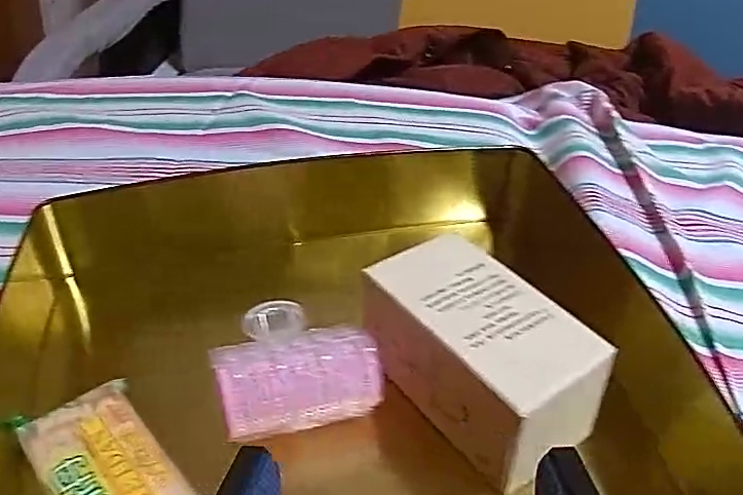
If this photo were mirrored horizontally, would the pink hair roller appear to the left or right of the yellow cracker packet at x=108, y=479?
Left
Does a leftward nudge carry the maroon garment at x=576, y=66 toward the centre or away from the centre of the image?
Toward the centre
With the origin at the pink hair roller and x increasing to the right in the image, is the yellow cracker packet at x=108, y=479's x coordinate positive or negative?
Negative
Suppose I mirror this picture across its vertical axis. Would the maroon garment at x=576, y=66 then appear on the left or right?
Left
